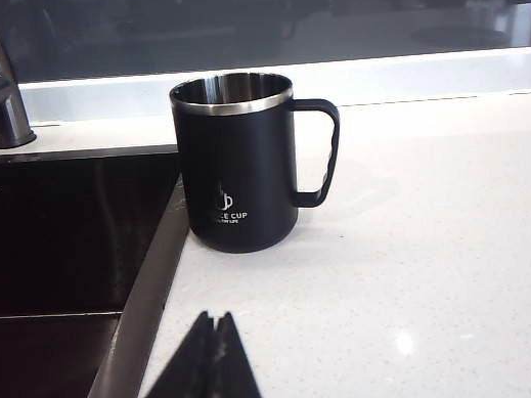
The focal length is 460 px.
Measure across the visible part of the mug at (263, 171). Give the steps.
True span ≈ 12.3 cm
Edge pixels: (249, 73), (275, 244)
Span in pixels = √((275 - 249)² + (244 - 73)²) = 173 px
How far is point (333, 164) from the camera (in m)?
0.322
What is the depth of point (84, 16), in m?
0.592
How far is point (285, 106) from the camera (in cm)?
29.9
